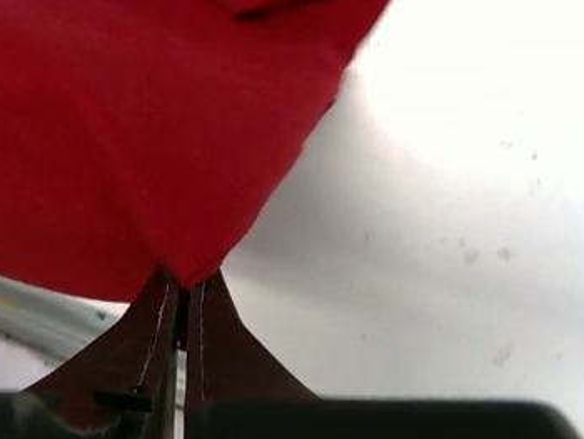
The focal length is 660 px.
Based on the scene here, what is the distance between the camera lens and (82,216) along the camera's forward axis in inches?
6.03

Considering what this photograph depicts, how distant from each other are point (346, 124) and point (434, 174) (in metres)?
0.048

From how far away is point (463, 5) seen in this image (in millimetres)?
301

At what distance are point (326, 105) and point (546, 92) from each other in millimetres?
99

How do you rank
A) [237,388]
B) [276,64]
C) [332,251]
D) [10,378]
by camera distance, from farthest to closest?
1. [10,378]
2. [332,251]
3. [276,64]
4. [237,388]

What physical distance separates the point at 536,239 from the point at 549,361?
62mm

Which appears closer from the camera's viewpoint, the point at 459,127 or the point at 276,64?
the point at 276,64

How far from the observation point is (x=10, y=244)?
0.527 ft

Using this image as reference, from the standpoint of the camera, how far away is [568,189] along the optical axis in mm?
314

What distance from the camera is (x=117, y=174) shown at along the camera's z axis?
148mm

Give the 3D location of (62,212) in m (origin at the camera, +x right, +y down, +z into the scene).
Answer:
(-0.056, -0.002, 0.154)

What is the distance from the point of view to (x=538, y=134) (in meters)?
0.310

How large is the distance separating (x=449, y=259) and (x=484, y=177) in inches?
1.70

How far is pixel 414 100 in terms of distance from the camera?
1.032 ft

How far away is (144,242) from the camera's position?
14.8cm

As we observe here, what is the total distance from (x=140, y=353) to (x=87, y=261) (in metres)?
0.070

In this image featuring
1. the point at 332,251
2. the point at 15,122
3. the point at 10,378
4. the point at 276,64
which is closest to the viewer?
the point at 15,122

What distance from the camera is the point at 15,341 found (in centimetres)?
38.3

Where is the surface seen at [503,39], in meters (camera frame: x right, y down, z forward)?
(0.094, -0.081, 0.302)

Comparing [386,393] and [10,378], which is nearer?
[386,393]

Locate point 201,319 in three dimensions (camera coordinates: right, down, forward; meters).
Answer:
(-0.015, 0.016, 0.107)

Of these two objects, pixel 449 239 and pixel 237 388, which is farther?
pixel 449 239

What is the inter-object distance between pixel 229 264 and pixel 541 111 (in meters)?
0.169
